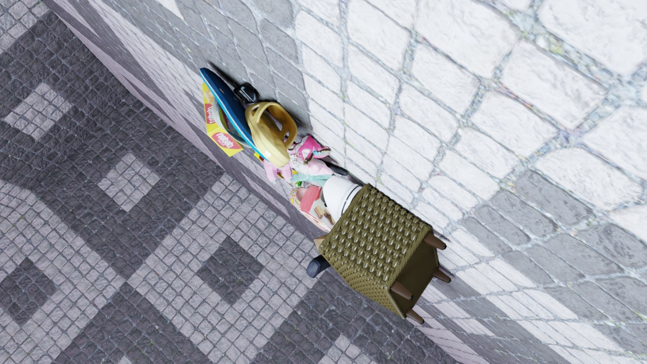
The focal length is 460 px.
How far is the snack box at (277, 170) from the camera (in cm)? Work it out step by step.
Opposite edges: (254, 153), (300, 185)
Physical size across the line of sight ~ 16.3 cm
Size in pixels = sqrt((300 - 254)**2 + (185 - 153)**2) = 56 px
Depth = focal length * physical size / size in pixels = 460 * 16.3 / 56 = 133.9 cm
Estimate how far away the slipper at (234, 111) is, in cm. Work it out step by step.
Opposite edges: (205, 67), (261, 156)
Physical size across the line of sight ~ 23.1 cm
Size in pixels = sqrt((261 - 205)**2 + (156 - 67)**2) = 105 px
Depth = focal length * physical size / size in pixels = 460 * 23.1 / 105 = 101.2 cm
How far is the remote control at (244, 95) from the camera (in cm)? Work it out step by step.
Opposite edges: (234, 93), (258, 93)
Physical size across the line of sight ~ 5.5 cm
Size in pixels = 258 - 234 = 24 px
Depth = focal length * physical size / size in pixels = 460 * 5.5 / 24 = 105.4 cm
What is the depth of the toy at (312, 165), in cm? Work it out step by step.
Opposite edges: (289, 162), (333, 171)
Physical size across the line of sight ~ 9.7 cm
Size in pixels = sqrt((333 - 289)**2 + (171 - 162)**2) = 45 px
Depth = focal length * physical size / size in pixels = 460 * 9.7 / 45 = 99.2 cm
